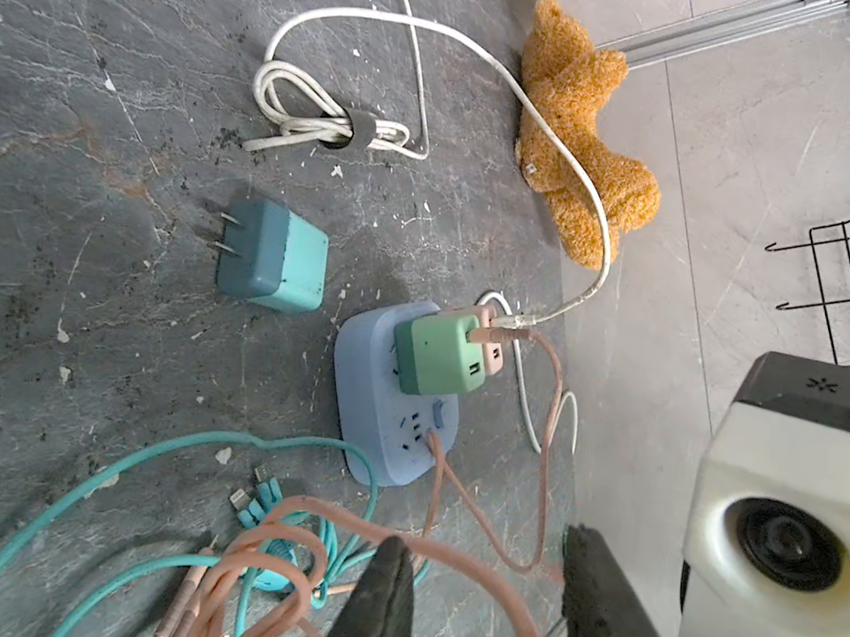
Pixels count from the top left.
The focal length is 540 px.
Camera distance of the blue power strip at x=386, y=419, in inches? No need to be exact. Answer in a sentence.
The blue power strip at x=386, y=419 sits 12 in from the camera.
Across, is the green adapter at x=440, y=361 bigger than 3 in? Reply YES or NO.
NO
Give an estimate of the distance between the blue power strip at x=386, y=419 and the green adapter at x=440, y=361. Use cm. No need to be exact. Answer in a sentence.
The distance separating the blue power strip at x=386, y=419 and the green adapter at x=440, y=361 is roughly 4 cm.
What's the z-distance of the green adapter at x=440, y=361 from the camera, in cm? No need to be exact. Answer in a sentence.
Seen from the camera, the green adapter at x=440, y=361 lies at a depth of 31 cm.
